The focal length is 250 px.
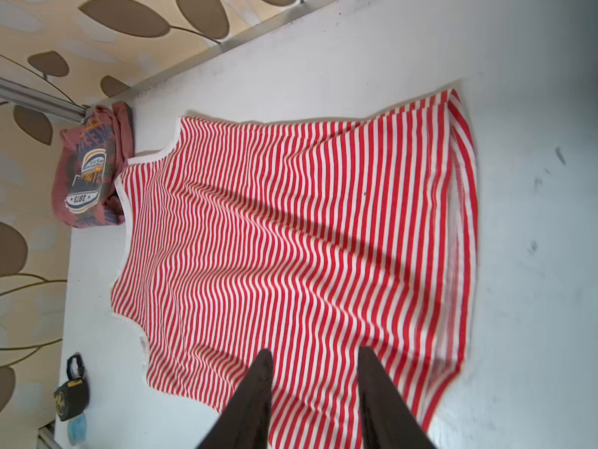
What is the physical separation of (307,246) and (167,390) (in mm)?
327

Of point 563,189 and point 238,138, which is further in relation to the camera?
point 238,138

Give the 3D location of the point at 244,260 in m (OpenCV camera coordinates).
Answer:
(-0.071, 0.044, 0.338)

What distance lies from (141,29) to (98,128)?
0.694 ft

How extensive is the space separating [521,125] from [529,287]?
11.9cm

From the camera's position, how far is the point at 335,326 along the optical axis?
0.265m

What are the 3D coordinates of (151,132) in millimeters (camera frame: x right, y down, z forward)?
(-273, -161, 479)

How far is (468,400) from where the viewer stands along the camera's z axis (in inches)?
7.90

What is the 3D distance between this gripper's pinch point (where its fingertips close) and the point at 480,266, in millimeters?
180

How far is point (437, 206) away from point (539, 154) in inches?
3.13

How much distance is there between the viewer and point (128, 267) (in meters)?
0.492

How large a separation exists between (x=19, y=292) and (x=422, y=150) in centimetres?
88.4

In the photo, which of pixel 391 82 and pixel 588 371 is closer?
pixel 588 371

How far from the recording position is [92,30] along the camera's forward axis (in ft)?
1.346

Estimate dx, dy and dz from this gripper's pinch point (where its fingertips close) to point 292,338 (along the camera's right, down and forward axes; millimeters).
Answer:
(-11, 74, 197)

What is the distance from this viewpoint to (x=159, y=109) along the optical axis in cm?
46.9

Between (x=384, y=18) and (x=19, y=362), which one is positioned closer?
(x=384, y=18)

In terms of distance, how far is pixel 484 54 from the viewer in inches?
8.01

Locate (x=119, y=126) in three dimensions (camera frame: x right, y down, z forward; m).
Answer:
(-0.343, -0.177, 0.499)

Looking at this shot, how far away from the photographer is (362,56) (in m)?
0.264

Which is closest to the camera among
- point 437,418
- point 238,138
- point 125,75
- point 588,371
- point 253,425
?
point 253,425

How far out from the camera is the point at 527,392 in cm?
18.1

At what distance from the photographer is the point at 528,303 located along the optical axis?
0.183 m

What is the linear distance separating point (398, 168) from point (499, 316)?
143mm

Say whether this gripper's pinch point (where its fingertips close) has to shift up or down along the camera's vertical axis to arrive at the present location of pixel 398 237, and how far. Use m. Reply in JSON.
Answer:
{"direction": "up", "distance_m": 0.037}

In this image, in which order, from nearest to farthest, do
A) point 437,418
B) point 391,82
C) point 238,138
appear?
point 437,418 < point 391,82 < point 238,138

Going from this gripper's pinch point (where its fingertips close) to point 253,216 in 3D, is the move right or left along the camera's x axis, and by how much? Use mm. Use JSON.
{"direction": "left", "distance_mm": 60}
